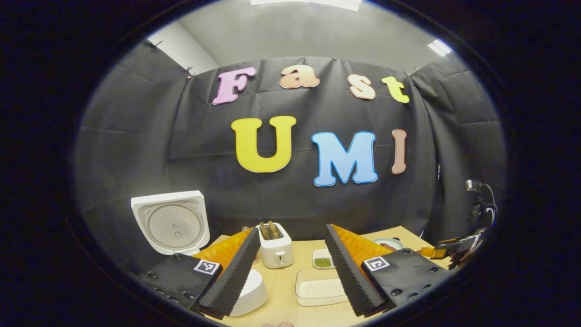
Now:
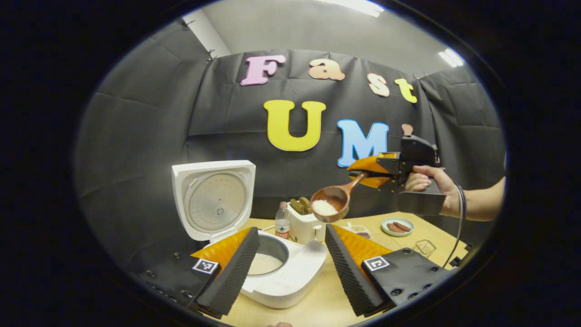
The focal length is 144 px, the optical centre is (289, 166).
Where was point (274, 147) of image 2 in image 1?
[245, 169]
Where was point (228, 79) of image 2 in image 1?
[202, 99]
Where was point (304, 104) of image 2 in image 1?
[272, 121]
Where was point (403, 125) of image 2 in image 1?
[393, 131]
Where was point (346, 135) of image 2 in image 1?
[322, 150]
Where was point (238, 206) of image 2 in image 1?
[195, 231]
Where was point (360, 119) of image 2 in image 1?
[339, 130]
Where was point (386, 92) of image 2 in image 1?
[372, 94]
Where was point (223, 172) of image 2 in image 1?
[172, 203]
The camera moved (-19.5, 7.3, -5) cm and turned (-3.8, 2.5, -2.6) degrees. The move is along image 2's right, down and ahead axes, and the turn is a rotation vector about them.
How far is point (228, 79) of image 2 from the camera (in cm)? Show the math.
Match in image 1: (202, 99)
Lens distortion: too large to triangulate
Estimated depth ≈ 75.6 cm
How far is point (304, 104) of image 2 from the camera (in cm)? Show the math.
Match in image 1: (272, 121)
Lens distortion: too large to triangulate
Estimated depth ≈ 78.1 cm
